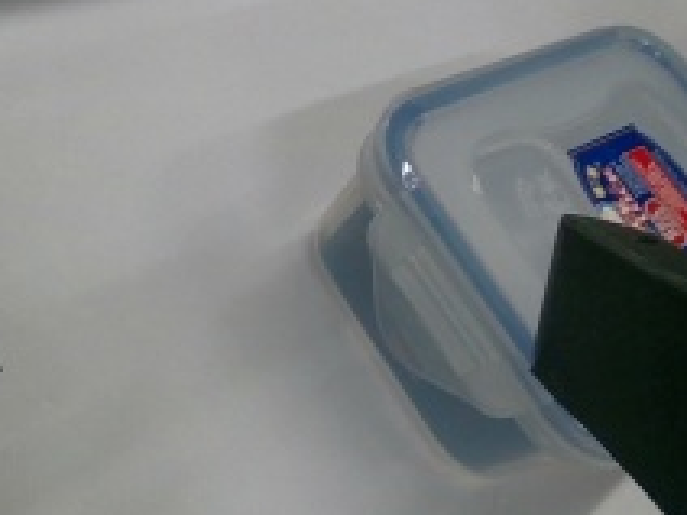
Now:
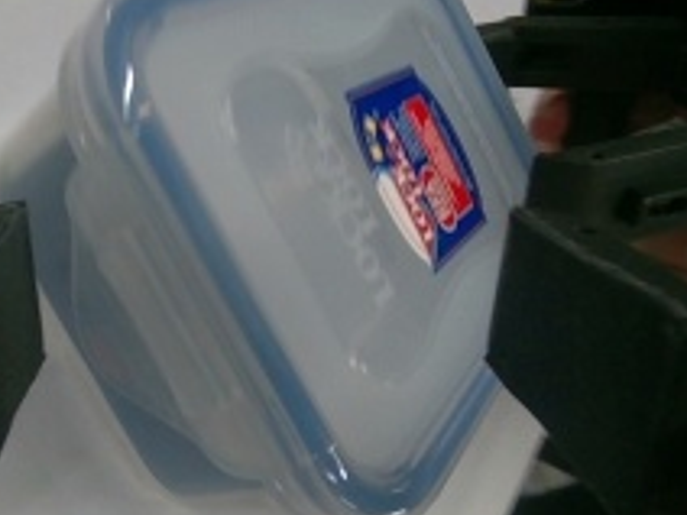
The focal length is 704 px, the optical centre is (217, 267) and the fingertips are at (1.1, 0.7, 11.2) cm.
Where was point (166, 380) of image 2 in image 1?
[444, 354]
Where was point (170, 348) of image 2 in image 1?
[443, 328]
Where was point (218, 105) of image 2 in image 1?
[466, 169]
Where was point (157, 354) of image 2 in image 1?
[435, 335]
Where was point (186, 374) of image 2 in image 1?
[456, 345]
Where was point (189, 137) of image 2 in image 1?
[446, 192]
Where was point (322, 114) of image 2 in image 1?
[548, 168]
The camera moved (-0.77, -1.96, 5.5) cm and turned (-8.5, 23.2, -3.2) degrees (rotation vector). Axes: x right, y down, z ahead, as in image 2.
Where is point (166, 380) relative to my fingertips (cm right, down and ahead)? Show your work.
Match in image 1: (444, 354)
Lens distortion: small
Without the rotation = (444, 354) rotated by (8.5, -23.2, 3.2) degrees = (148, 250)
Shift in y = 250 - 380 = -130 px
Pixels from centre = 250 - 267 = -17 px
Depth = (focal length * move down - pixels from centre * move ahead) / shift = (704 * (-1.96) - (-17) * 5.5) / (-130) = (-1379.84 - (-93.5)) / (-130) = -1286.34 / (-130) = 9.9 cm
Right of the camera = (x - centre x) * depth / focal length = (166 - 217) * 9.9 / 704 = -0.7 cm
Down from the camera = (y - centre y) * depth / focal length = (380 - 267) * 9.9 / 704 = 1.6 cm
From the fingertips = (right, down, depth) - fingertips = (-0.7, 1.6, 9.9) - (1.1, 0.7, 11.2) = (-1.8, 0.9, -1.3) cm
If I closed now, would that point be between the fingertips? yes
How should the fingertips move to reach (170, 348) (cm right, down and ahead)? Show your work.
Match in image 1: (443, 328)
Lens distortion: small
Without the rotation = (443, 328) rotated by (8.5, -23.2, 3.2) degrees = (149, 226)
Shift in y = 226 - 348 = -122 px
Pixels from centre = 226 - 267 = -41 px
Depth = (focal length * move down - pixels from centre * move ahead) / shift = (704 * (-1.96) - (-41) * 5.5) / (-122) = (-1379.84 - (-225.5)) / (-122) = -1154.34 / (-122) = 9.5 cm
Right of the camera = (x - centre x) * depth / focal length = (170 - 217) * 9.5 / 704 = -0.6 cm
Down from the camera = (y - centre y) * depth / focal length = (348 - 267) * 9.5 / 704 = 1.1 cm
From the fingertips = (right, down, depth) - fingertips = (-0.6, 1.1, 9.5) - (1.1, 0.7, 11.2) = (-1.7, 0.4, -1.7) cm
If I closed now, would that point be between the fingertips? yes
